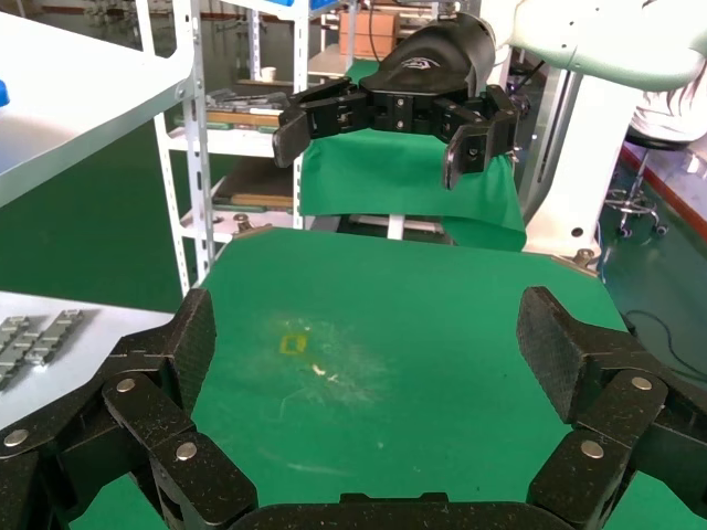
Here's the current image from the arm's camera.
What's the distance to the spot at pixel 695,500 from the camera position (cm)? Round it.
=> About 10 centimetres from the camera.
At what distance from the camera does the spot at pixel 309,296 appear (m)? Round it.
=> Somewhere near 0.69 metres.
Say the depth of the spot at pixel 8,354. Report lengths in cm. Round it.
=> Close to 65 centimetres.
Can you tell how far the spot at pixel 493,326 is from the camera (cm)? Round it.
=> Maybe 67 centimetres.
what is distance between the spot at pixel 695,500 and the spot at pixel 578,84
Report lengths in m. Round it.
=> Somewhere around 1.88 metres.
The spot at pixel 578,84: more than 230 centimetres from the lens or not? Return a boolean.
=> False
